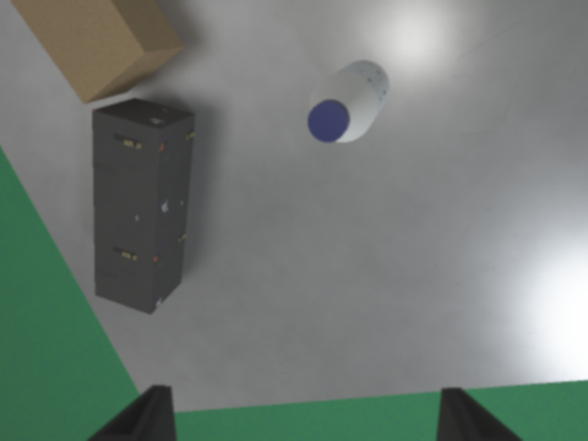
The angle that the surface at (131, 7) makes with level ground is 90 deg.
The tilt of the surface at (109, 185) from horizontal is 0 deg.
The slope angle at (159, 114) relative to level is 90 deg.
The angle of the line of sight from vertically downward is 29 deg.
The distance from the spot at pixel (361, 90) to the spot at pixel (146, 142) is 24.9 cm.
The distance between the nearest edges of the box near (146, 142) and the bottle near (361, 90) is 17.4 cm.
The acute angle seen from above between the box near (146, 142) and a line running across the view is 79 deg.
